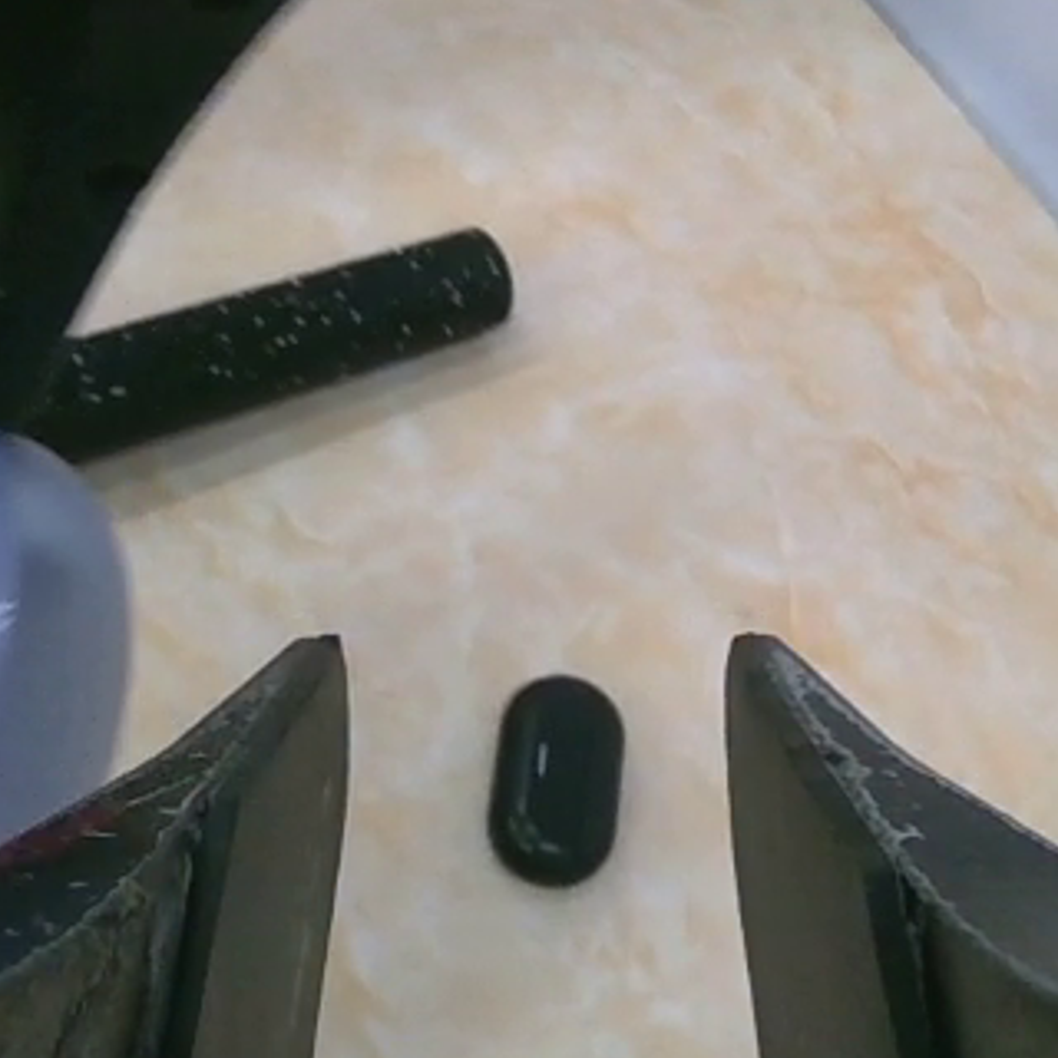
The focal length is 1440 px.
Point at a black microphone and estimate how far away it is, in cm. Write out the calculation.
Pixel: (282, 345)
Endpoints: (251, 288), (283, 403)
Span in pixels = √((283 - 251)² + (403 - 288)²) = 119 px
Physical span ≈ 4.0 cm
Depth = focal length × physical span / span in pixels = 1440 × 4.0 / 119 = 48.4 cm
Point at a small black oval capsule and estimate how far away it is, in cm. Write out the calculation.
Pixel: (557, 778)
Endpoints: (548, 884), (565, 676)
Span in pixels = √((565 - 548)² + (884 - 676)²) = 209 px
Physical span ≈ 6.3 cm
Depth = focal length × physical span / span in pixels = 1440 × 6.3 / 209 = 43.4 cm
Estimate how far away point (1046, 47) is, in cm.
68.4
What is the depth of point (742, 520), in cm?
52.7
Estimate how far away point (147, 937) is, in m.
0.077
